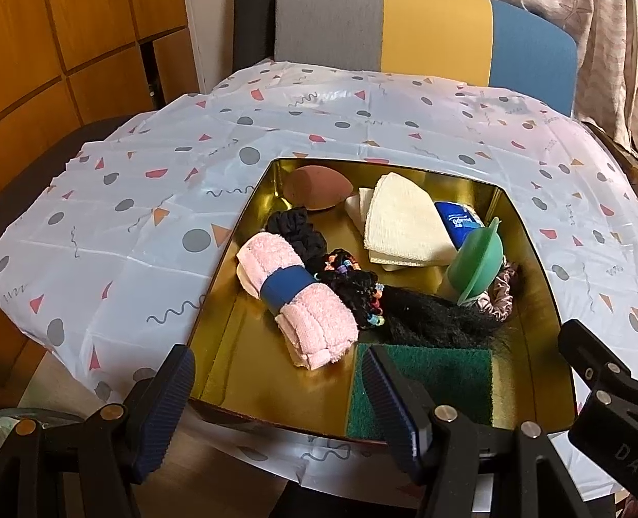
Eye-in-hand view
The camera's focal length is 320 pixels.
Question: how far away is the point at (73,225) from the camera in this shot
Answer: Around 34.2 centimeters.

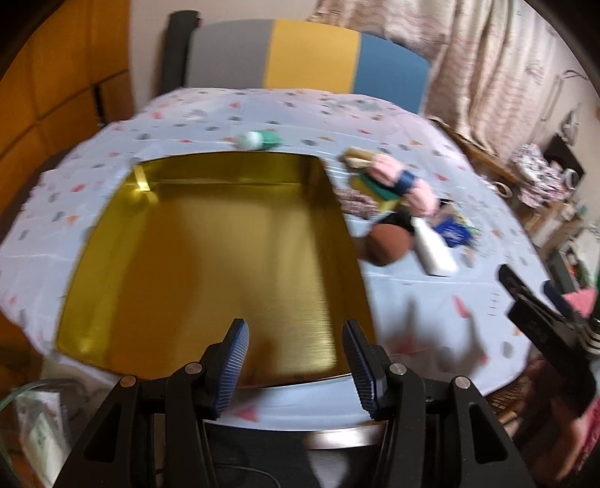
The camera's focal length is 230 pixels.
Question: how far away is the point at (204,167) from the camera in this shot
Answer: Around 28.9 centimeters.

